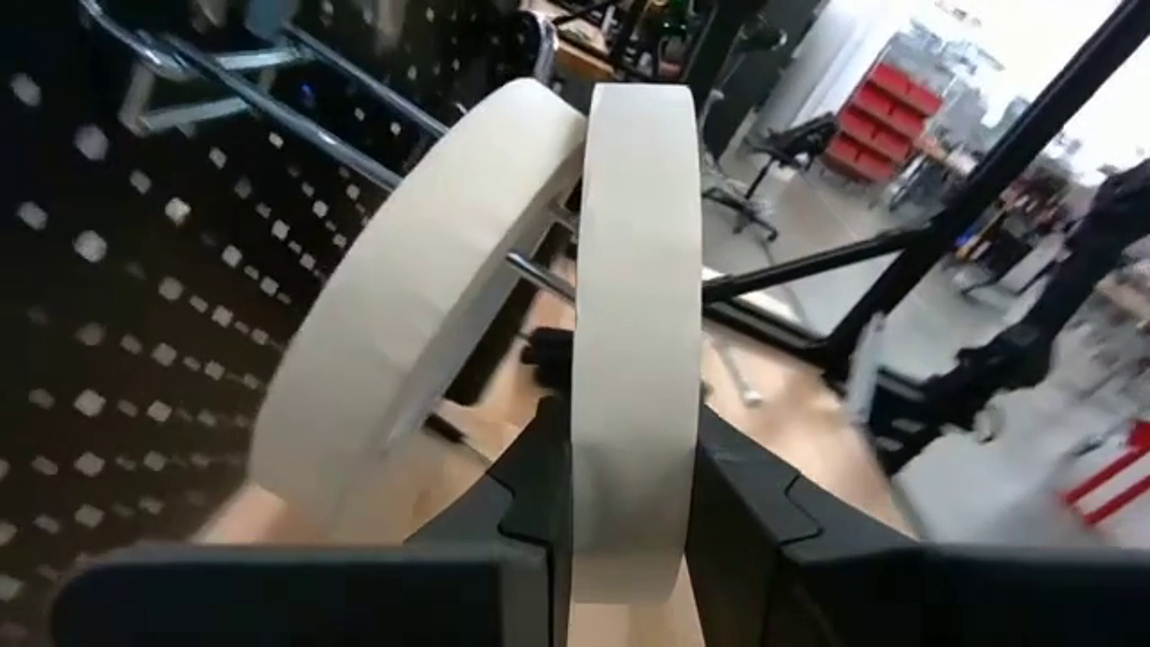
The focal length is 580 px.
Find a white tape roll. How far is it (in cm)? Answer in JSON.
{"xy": [640, 308], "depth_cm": 8.7}
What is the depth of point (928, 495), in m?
2.347
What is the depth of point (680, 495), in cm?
8.8
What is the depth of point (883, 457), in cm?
91.2
